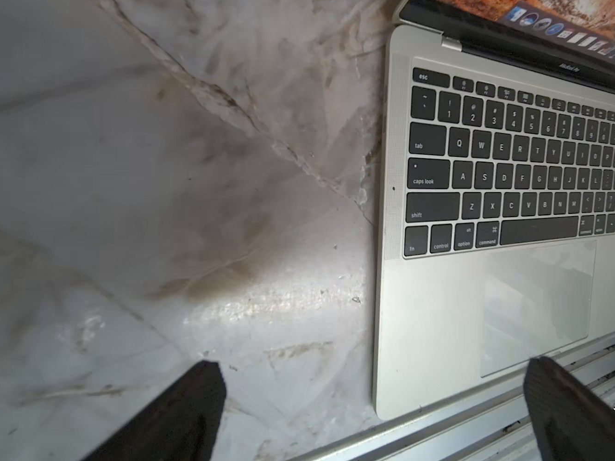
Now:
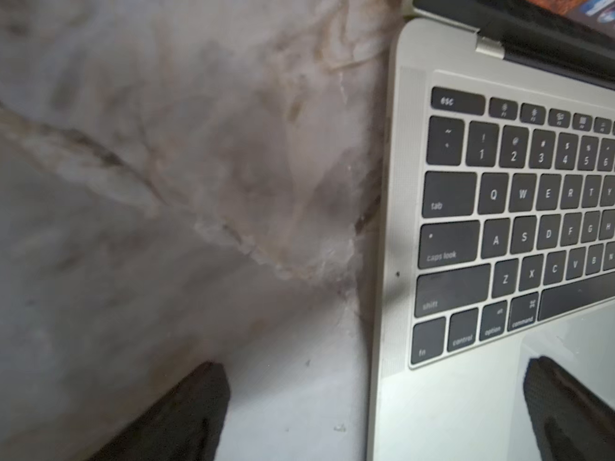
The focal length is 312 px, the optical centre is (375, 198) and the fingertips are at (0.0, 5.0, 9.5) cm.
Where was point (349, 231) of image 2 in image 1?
[361, 160]
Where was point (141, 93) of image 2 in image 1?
[248, 66]
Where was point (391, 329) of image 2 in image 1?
[390, 228]
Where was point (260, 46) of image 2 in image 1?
[310, 42]
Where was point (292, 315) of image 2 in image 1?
[326, 211]
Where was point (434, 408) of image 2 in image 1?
[421, 293]
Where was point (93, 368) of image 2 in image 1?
[215, 225]
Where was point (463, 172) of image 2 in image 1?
[437, 125]
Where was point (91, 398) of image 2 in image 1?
[214, 243]
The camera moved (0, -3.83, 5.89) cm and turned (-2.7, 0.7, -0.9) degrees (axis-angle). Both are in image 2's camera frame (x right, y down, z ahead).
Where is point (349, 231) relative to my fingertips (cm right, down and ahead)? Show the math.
Match in image 1: (361, 160)
Lens distortion: small
Corrected for the turn = (361, 160) rotated by (2.7, -0.7, 0.9) degrees = (358, 145)
Shift in y = 145 - 231 = -86 px
Pixels from centre = 145 - 198 = -53 px
Depth = (focal length · move down - pixels from centre · move ahead) / shift = (312 · (-3.83) - (-53) · 5.89) / (-86) = (-1194.96 - (-312.17)) / (-86) = -882.79 / (-86) = 10.3 cm
Right of the camera = (x - centre x) · depth / focal length = (349 - 375) · 10.3 / 312 = -0.9 cm
Down from the camera = (y - centre y) · depth / focal length = (231 - 198) · 10.3 / 312 = 1.1 cm
From the fingertips = (right, down, depth) - fingertips = (-0.9, 1.1, 10.3) - (0.0, 5.0, 9.5) = (-0.9, -3.9, 0.8) cm
Between the fingers? no
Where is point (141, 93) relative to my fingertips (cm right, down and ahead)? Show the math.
Match in image 1: (248, 66)
Lens distortion: small
Corrected for the turn = (248, 66) rotated by (2.7, -0.7, 0.9) degrees = (243, 45)
Shift in x = 243 - 141 = 102 px
Pixels from centre = 243 - 375 = -132 px
Depth = (focal length · move right - pixels from centre · move ahead) / shift = (312 · 0 - (-132) · 5.89) / 102 = (0 - (-777.48)) / 102 = 777.48 / 102 = 7.6 cm
Right of the camera ≈ -5.7 cm
Down from the camera ≈ -2.4 cm
From the fingertips = (right, down, depth) - fingertips = (-5.7, -2.4, 7.6) - (0.0, 5.0, 9.5) = (-5.7, -7.4, -1.9) cm
Between the fingers? no
